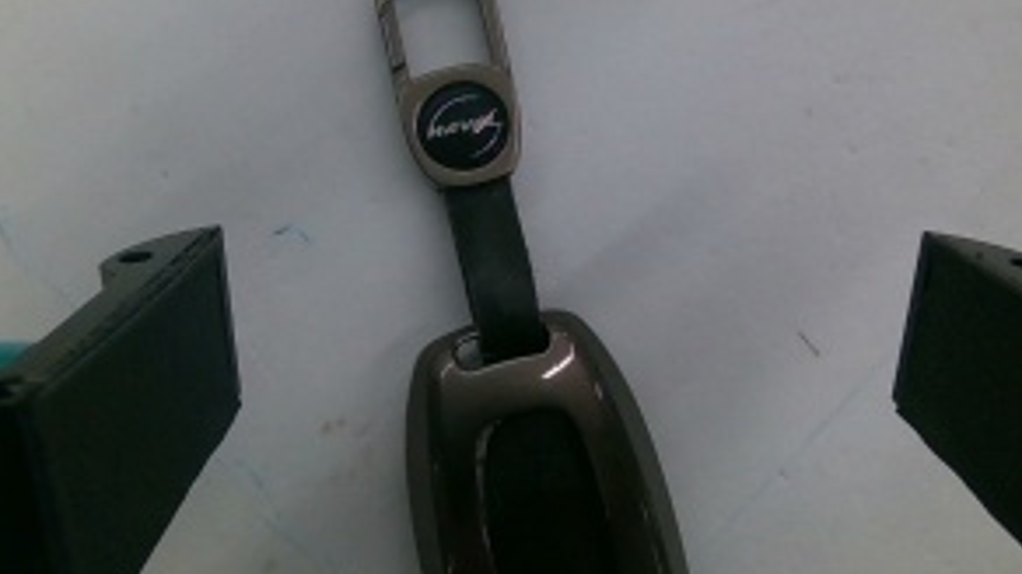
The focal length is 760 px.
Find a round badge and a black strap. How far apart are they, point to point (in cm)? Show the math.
Round badge: at (460, 113), depth ≈ 12.9 cm
Black strap: at (481, 204), depth ≈ 12.8 cm
Gap across the image ≈ 1.6 cm
Depth gap = 12.9 - 12.8 = 0.1 cm
Total distance = √(gap across the image² + depth gap²) = √(1.6² + 0.1²) = 1.6 cm
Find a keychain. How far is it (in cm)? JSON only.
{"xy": [544, 516], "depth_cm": 11.5}
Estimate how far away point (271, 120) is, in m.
0.138
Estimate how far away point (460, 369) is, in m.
0.118
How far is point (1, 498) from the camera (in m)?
0.060
